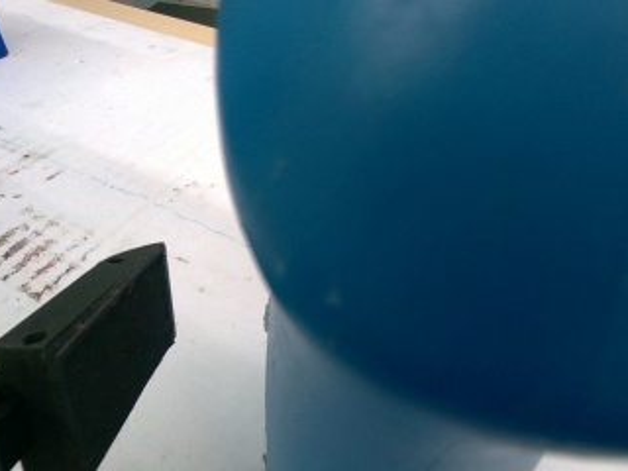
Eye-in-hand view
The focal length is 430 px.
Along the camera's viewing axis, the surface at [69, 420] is 65 mm out.
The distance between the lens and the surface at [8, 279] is 204 mm.
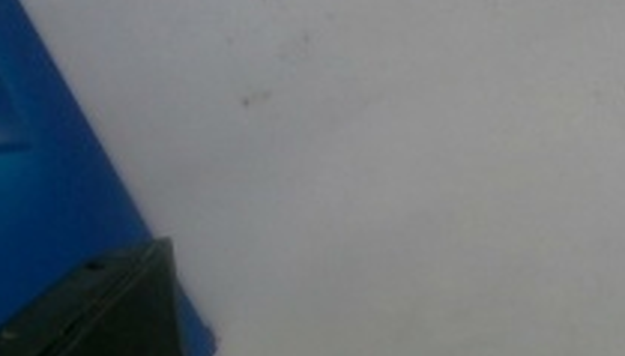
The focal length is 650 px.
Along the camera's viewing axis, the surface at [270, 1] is 242 mm out.
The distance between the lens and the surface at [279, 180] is 250 mm.
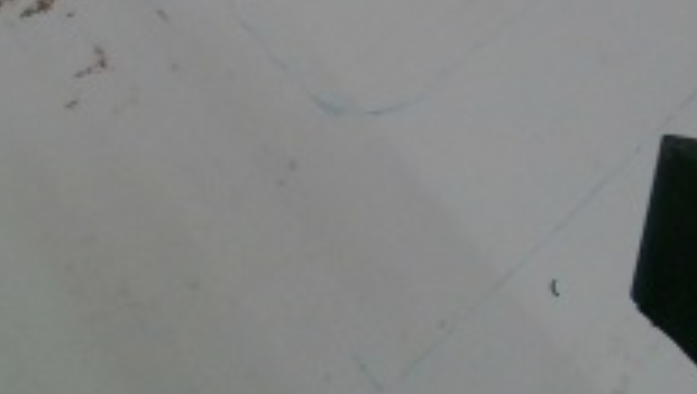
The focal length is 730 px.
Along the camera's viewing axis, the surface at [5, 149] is 246 mm out.
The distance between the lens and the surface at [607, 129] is 322 mm.
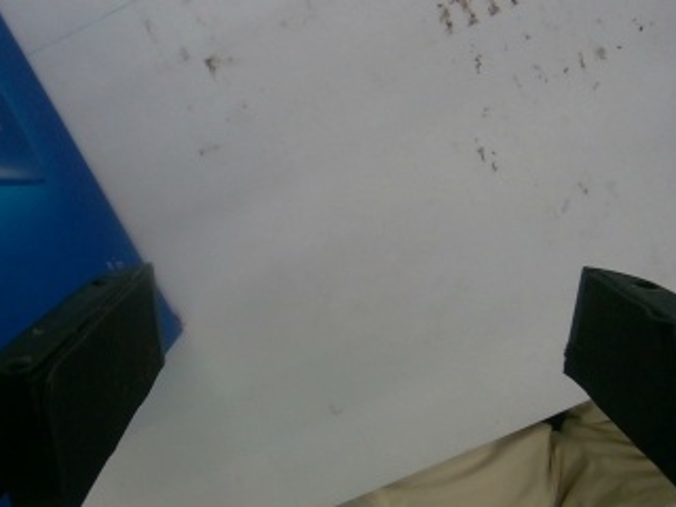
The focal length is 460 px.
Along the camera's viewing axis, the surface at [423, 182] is 244 mm out.
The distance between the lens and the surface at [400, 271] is 253 mm.
